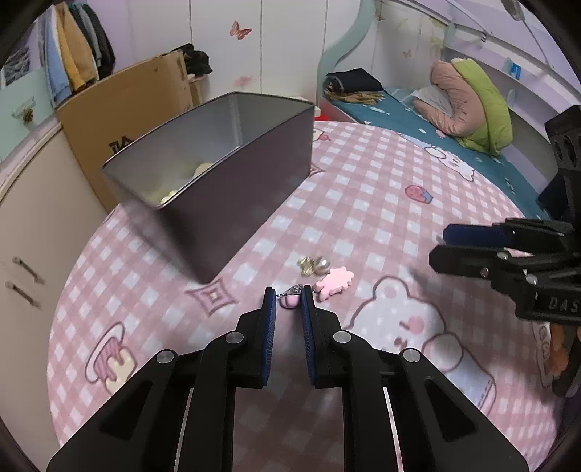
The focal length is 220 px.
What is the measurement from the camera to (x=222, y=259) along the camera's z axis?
0.138 meters

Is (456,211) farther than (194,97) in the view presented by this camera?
No

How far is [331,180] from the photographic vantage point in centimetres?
19.8

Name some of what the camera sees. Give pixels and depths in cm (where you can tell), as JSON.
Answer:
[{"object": "small pink bead charm", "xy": [289, 301], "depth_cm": 12.8}, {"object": "cream cabinet", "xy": [33, 224]}, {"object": "pink checked tablecloth", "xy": [362, 203], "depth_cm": 18.0}, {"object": "open grey metal tin", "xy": [236, 203], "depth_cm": 12.6}, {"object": "cardboard box", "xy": [126, 109], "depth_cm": 47.0}]

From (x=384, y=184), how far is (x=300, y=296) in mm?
139

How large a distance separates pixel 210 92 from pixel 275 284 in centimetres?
141.2

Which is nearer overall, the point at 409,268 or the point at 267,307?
the point at 267,307

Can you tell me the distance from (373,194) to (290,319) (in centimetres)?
13.2

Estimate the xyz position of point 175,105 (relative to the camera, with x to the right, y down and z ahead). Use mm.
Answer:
(-349, -428, 547)

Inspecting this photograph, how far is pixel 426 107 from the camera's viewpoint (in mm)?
1043

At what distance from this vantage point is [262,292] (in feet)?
0.436

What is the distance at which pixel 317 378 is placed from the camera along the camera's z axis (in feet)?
0.213

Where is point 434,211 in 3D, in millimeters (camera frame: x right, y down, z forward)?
(139, -29, 177)

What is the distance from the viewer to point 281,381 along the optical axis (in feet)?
0.334

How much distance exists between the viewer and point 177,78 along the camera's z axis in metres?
0.530

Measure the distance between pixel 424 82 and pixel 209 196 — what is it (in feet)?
7.081

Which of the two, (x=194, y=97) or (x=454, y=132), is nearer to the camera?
(x=194, y=97)

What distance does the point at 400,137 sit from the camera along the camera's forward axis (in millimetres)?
266
